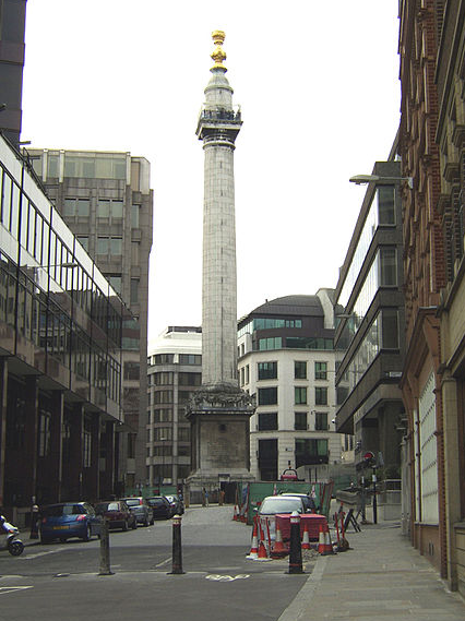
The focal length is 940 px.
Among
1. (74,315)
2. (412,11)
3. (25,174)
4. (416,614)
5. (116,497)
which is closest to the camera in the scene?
(416,614)

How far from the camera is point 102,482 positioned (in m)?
72.5

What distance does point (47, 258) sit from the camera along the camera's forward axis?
48.7 metres

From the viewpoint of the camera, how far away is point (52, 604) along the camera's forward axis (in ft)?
52.4

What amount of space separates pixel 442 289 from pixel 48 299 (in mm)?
32404

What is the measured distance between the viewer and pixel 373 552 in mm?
26259

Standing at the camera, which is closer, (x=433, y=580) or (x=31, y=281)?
(x=433, y=580)

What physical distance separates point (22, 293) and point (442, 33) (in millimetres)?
28451

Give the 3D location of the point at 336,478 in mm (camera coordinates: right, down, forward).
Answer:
(7720, 12448, 69275)

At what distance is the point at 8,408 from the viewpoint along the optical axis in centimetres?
4759

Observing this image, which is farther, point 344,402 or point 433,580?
point 344,402

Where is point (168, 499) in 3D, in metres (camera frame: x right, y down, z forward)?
(-3.97, 11.75, 58.24)

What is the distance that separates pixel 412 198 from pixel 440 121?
31.2 ft

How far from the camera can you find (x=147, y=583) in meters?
19.1

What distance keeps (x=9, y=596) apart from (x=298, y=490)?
26.2 meters

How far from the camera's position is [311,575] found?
19573mm

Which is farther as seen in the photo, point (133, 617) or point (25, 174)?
point (25, 174)

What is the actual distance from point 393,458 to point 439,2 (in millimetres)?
37720

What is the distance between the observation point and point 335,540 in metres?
31.4

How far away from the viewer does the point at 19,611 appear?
15.1 meters

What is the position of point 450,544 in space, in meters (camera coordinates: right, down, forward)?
(3.89, 4.17, 16.68)

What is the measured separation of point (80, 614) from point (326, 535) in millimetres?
12541

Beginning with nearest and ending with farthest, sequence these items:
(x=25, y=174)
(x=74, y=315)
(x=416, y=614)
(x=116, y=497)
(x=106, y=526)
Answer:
(x=416, y=614)
(x=106, y=526)
(x=25, y=174)
(x=74, y=315)
(x=116, y=497)
